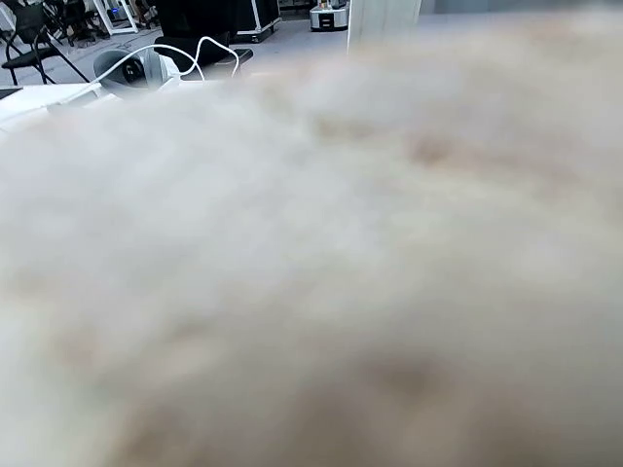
<question>Relative to the camera, is the spot at pixel (6, 258) nearer than the spot at pixel (429, 416)?</question>
<answer>Nope.</answer>
<question>Relative to the camera, is the spot at pixel (53, 314) nearer than the spot at pixel (589, 354)?</question>
<answer>Nope.</answer>
<question>Next, the distance between the spot at pixel (552, 395) and the spot at pixel (589, 354).</question>
<answer>0.7 inches.</answer>
